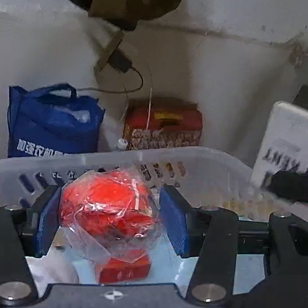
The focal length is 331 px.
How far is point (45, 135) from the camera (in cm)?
85.2
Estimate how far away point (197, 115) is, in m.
1.099
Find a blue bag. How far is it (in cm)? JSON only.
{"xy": [53, 123], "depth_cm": 84.0}
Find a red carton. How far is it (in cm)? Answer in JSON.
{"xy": [164, 123], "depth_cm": 105.4}
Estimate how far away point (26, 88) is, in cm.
93.4
